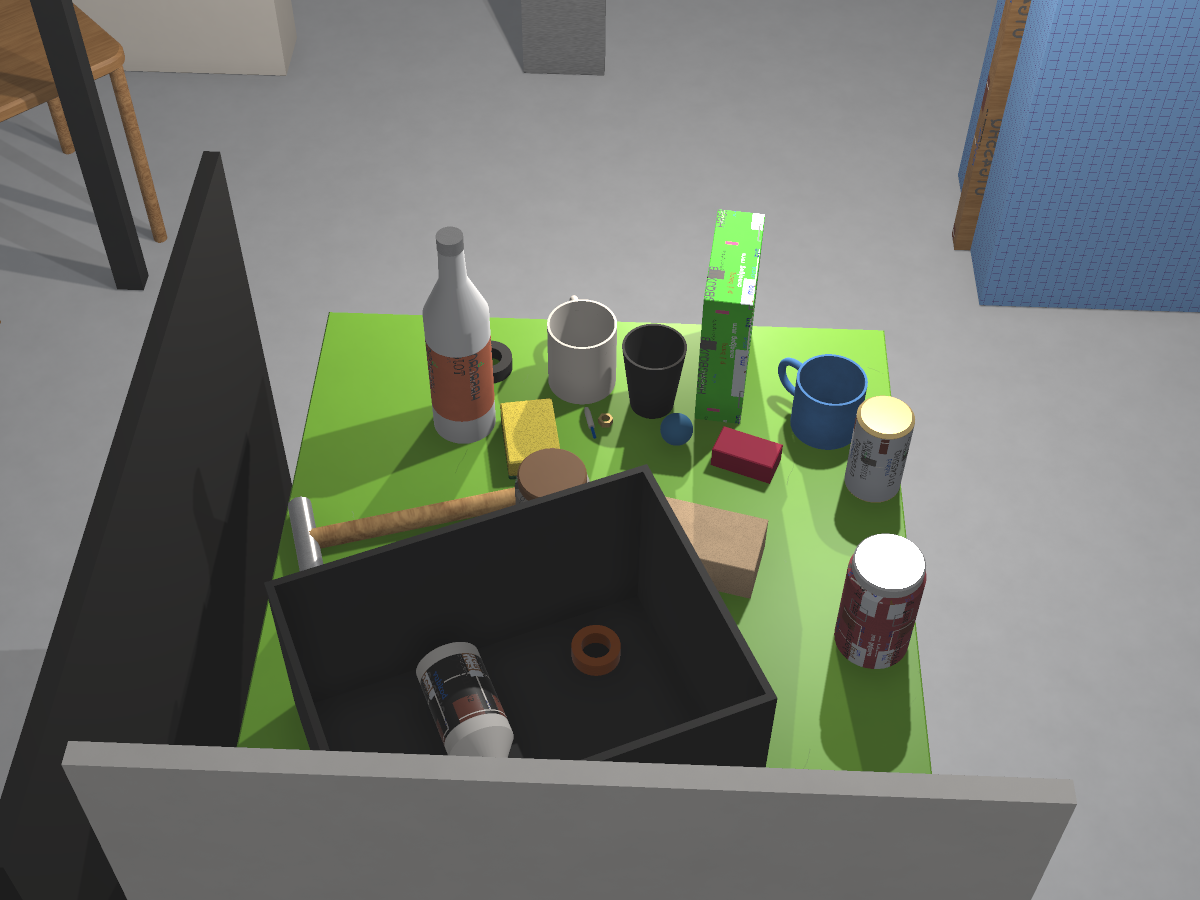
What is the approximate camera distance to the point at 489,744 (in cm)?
160.8

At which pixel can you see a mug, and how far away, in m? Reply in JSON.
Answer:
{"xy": [826, 387], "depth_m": 1.982}

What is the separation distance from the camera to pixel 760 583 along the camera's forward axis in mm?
1816

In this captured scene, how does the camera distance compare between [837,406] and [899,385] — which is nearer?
[837,406]

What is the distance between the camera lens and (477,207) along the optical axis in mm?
3412

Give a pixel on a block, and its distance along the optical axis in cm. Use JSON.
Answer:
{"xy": [746, 455], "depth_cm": 189.9}

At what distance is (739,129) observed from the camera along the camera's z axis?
3591mm

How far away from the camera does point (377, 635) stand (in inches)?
65.44

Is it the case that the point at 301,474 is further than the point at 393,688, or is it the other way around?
the point at 301,474

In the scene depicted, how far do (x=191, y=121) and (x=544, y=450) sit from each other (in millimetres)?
2164

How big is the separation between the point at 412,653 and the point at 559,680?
16.0 cm

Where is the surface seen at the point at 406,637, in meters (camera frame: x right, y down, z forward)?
(-0.203, 0.197, 1.685)

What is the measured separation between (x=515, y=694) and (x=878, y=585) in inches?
15.80

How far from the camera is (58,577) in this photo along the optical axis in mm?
2774

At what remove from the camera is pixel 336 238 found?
3.345 m

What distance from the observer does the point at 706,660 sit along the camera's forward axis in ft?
5.300

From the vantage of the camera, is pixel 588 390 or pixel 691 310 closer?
pixel 588 390

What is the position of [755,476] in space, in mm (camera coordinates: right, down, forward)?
(185, 31, 1910)

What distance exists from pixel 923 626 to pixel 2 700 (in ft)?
5.009
